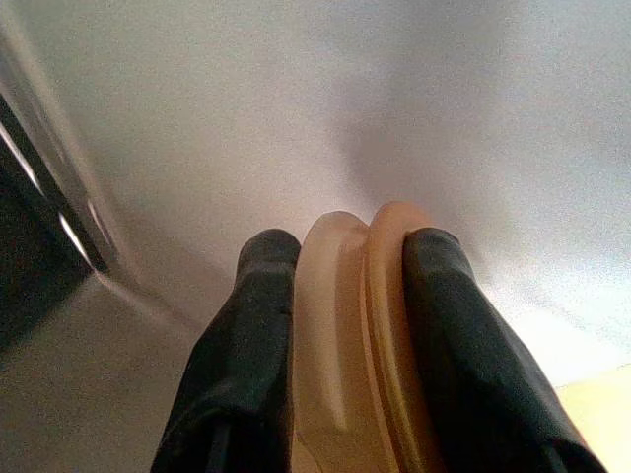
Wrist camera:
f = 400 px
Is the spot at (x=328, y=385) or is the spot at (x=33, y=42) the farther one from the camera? spot at (x=33, y=42)
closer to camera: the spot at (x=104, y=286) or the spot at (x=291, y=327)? spot at (x=291, y=327)
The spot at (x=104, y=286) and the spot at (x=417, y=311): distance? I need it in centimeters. 93.1
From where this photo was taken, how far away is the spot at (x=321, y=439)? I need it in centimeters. 6.4
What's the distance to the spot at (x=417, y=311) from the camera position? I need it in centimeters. 6.8
